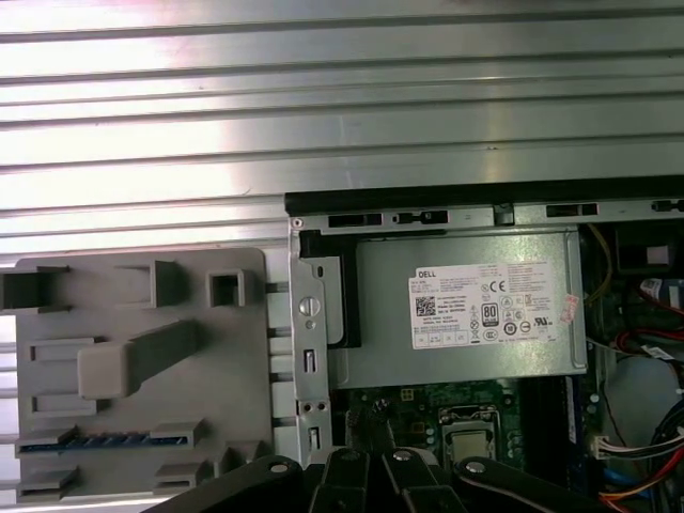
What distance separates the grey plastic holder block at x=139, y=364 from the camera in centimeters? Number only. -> 25.0
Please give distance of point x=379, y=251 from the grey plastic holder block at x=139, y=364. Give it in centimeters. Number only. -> 15.7
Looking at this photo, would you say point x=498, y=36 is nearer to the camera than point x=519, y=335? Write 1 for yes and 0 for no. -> 0
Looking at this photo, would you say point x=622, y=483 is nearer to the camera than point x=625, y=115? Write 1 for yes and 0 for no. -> 1
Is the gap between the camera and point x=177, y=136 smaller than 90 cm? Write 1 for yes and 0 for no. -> 1
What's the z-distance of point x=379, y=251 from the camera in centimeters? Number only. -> 22.3
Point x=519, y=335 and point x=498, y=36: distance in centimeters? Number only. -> 30.4
